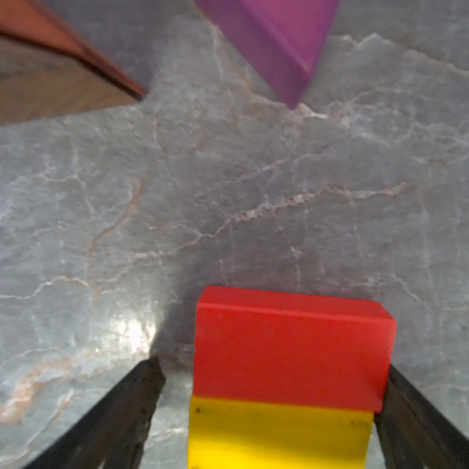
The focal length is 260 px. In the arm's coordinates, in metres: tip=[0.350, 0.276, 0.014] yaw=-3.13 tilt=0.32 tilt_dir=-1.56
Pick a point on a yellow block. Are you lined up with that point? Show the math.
Yellow block: pixel (241, 434)
Spot straight below the gripper: (260, 380)
Gap right in the picture: about -0.005 m
Gap up in the picture: about -0.003 m
Picture right, in the arm's axes = (cos(yaw), sin(yaw)) = (cos(-3.13), sin(-3.13)) = (-1.000, -0.012)
Picture up, in the arm's axes = (-sin(yaw), cos(yaw)) = (0.012, -1.000)
Move = gap right * picture right + gap up * picture up = -0.005 * (-1.000, -0.012) + (-0.003) * (0.012, -1.000) = (0.005, 0.003) m
Goal = tip + move = (0.350, 0.276) + (0.005, 0.003) = (0.355, 0.279) m
Distance to move = sqrt(0.005^2 + 0.003^2) = 0.006 m
Lined up (within 0.02 m)? 0.006 < 0.02, so yes
